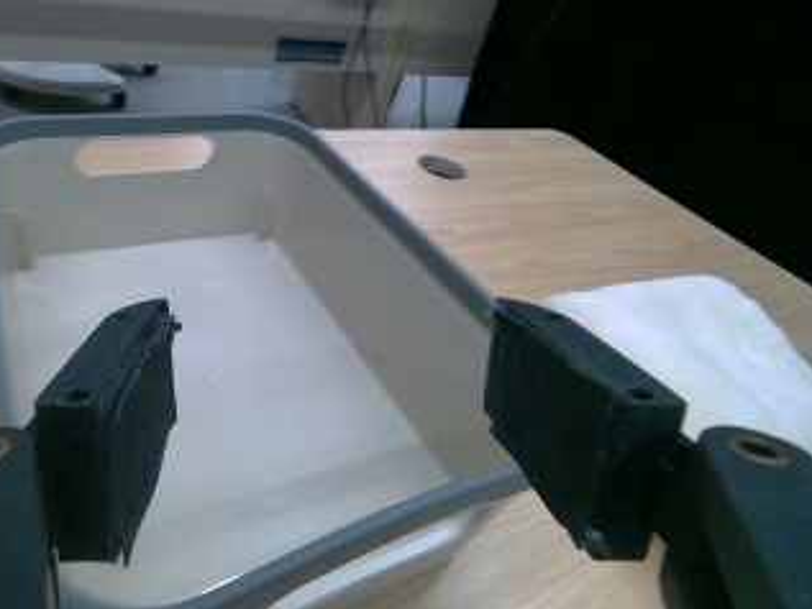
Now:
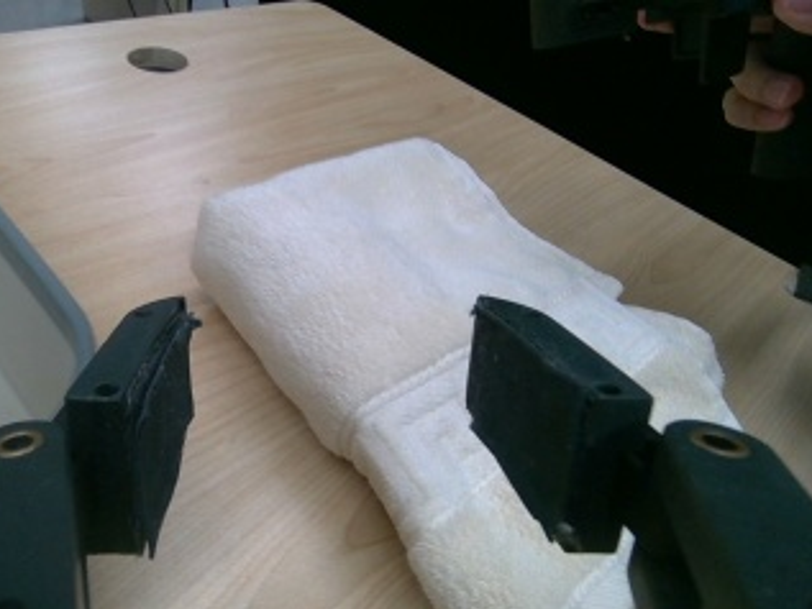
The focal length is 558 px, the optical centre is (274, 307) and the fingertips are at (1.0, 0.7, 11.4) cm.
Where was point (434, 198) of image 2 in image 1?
[731, 329]
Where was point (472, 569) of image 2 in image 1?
out of view
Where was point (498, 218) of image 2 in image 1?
[791, 358]
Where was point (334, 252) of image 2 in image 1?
[669, 358]
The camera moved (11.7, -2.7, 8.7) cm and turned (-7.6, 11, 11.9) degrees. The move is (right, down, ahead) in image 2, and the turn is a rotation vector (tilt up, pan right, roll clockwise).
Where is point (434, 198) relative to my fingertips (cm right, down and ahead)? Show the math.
Match in image 1: (731, 329)
Lens distortion: small
Corrected for the turn = (731, 329) rotated by (7.6, -11, -11.9) degrees = (568, 183)
Disparity in x = 568 - 434 = 134 px
Pixels from centre = 568 - 274 = 294 px
Depth = (focal length · move right - pixels from centre · move ahead) / disparity = (558 · 11.7 - 294 · 8.7) / 134 = (6528.6 - 2557.8) / 134 = 3970.8 / 134 = 29.6 cm
Right of the camera = (x - centre x) · depth / focal length = (434 - 274) · 29.6 / 558 = 8.5 cm
Down from the camera = (y - centre y) · depth / focal length = (198 - 307) · 29.6 / 558 = -5.8 cm
Offset = (right, down, depth) - fingertips = (8.5, -5.8, 29.6) - (1.0, 0.7, 11.4) = (7.5, -6.5, 18.2) cm
Between the fingers? no
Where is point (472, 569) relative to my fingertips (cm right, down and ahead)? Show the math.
Match in image 1: out of view, so can't triangulate
Depth ≈ 17.0 cm
Right of the camera = (x - centre x) · depth / focal length = (472 - 274) · 17.0 / 558 = 6.0 cm
Down from the camera = (y - centre y) · depth / focal length = (569 - 307) · 17.0 / 558 = 8.0 cm
Offset = (right, down, depth) - fingertips = (6.0, 8.0, 17.0) - (1.0, 0.7, 11.4) = (5.0, 7.3, 5.6) cm
Between the fingers? no
